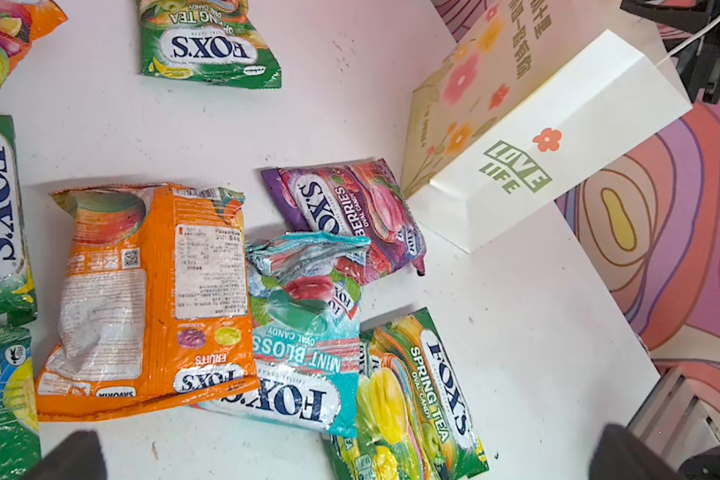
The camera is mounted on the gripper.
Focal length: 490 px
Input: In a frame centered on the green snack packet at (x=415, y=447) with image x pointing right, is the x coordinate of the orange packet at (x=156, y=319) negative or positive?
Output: negative
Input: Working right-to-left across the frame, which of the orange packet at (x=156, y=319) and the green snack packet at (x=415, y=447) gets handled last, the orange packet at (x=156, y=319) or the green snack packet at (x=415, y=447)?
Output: the orange packet
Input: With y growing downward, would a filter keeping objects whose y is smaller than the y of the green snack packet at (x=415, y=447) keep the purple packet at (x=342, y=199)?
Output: yes
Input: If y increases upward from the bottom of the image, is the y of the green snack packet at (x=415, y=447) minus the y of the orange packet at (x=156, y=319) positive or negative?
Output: negative
